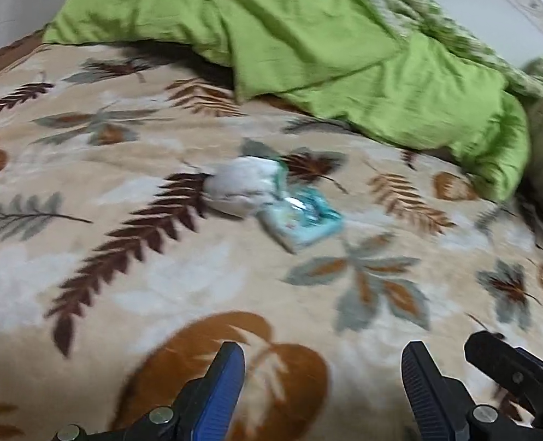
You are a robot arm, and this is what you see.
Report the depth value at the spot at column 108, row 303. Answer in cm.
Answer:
I'd say 21.6 cm.
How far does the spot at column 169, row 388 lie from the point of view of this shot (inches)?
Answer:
Depth: 7.3 in.
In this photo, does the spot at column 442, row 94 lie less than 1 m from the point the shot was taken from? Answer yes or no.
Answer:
yes
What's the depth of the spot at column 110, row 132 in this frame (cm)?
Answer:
About 36.0 cm from the camera.
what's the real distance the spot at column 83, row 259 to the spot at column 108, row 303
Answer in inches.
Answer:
approx 1.8 in
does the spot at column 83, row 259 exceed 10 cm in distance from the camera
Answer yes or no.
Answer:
yes
